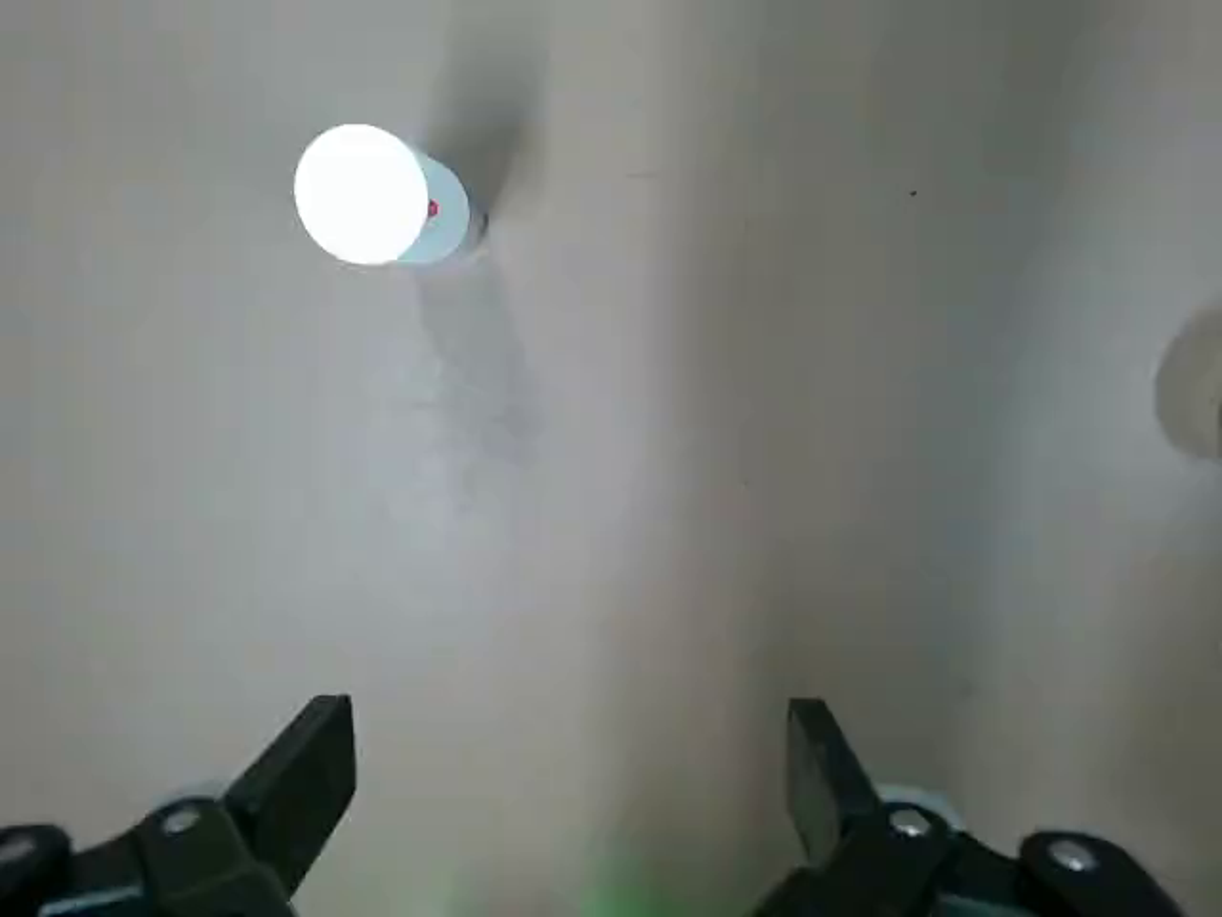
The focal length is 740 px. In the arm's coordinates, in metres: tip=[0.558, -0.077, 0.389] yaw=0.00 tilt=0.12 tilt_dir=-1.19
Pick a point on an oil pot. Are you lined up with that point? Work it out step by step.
Oil pot: at (365, 195)
Spot straight below the gripper: (586, 409)
Error right in the image ≈ -0.095 m
Error up in the image ≈ 0.127 m
Image right, in the arm's axes = (cos(yaw), sin(yaw)) = (cos(0.00), sin(0.00)) = (1.000, 0.000)
Image up, in the arm's axes = (-sin(yaw), cos(yaw)) = (0.000, 1.000)
Move = error right × image right + error up × image up = -0.095 × (1.000, 0.000) + 0.127 × (0.000, 1.000) = (-0.095, 0.127) m
Target = tip + move = (0.558, -0.077) + (-0.095, 0.127) = (0.463, 0.050) m
Distance to move = √((-0.095)² + 0.127²) = 0.159 m
Lined up (within 0.02 m)? 0.159 ≥ 0.02, so no
